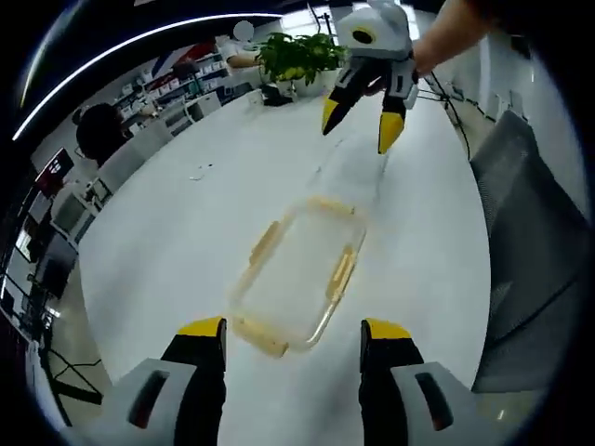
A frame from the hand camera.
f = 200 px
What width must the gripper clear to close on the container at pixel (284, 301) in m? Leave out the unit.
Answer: 0.108
